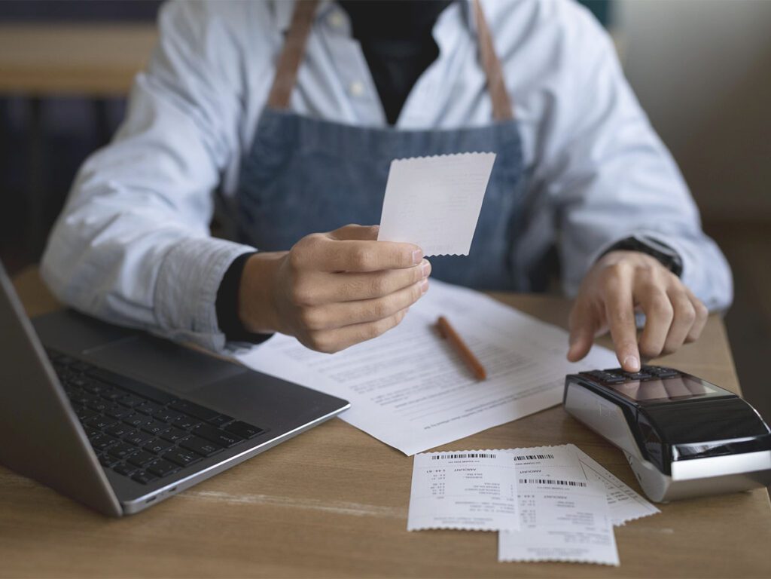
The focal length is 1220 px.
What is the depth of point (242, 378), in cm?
93.7
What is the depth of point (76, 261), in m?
1.080
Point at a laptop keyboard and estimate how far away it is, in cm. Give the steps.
Pixel: (143, 422)
Opposite edges: (54, 368), (253, 438)
Span in the image = √((253 − 54)² + (438 − 368)²) = 211 px
Actual span ≈ 14.8 cm
Distance from the camera = focal length × actual span ÷ span in the image = 1220 × 14.8 ÷ 211 = 85.6 cm
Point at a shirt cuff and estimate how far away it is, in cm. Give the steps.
Pixel: (193, 289)
Opposite edges: (182, 341), (205, 237)
Span in the image = √((205 − 182)² + (341 − 237)²) = 107 px
Actual span ≈ 8.7 cm
Distance from the camera = focal length × actual span ÷ span in the image = 1220 × 8.7 ÷ 107 = 99.2 cm
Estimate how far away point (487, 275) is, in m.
1.347
